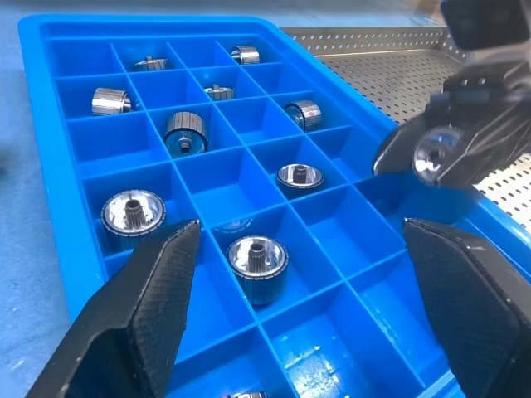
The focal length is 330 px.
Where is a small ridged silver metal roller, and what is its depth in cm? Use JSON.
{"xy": [109, 101], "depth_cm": 23.7}
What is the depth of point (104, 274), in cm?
13.1
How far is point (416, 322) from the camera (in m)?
0.185
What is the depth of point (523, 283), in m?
0.064
